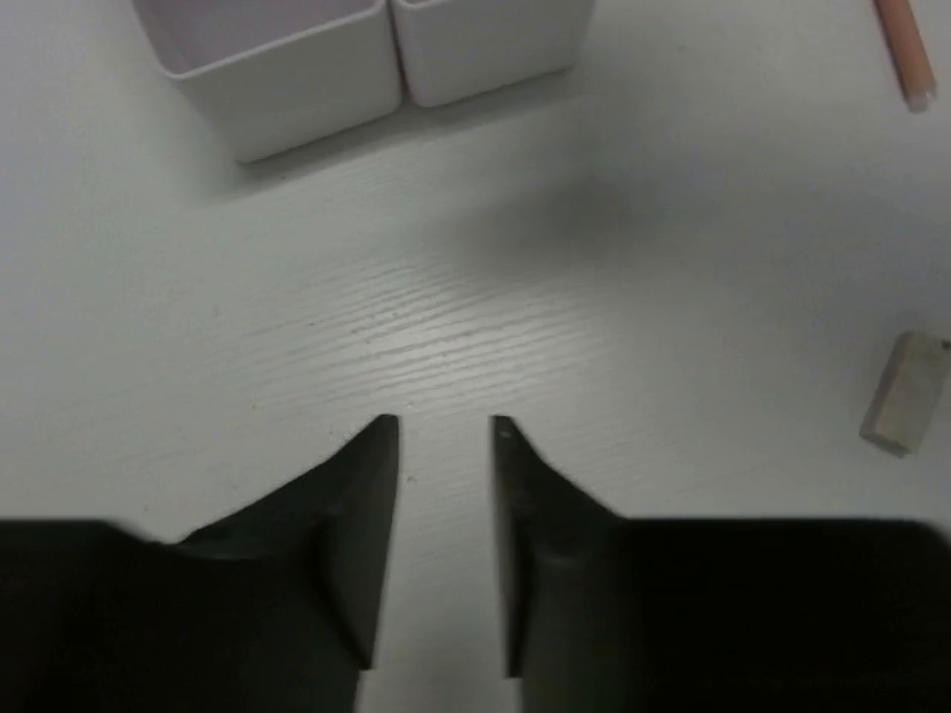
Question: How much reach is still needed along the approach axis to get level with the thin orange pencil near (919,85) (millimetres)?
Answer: It's 207 millimetres.

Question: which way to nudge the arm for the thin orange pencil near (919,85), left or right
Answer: It's right for the thin orange pencil near (919,85).

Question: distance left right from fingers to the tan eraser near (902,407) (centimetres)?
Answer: 19.9 centimetres right, more or less.

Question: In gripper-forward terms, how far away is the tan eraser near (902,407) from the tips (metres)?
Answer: 0.066 metres or so.

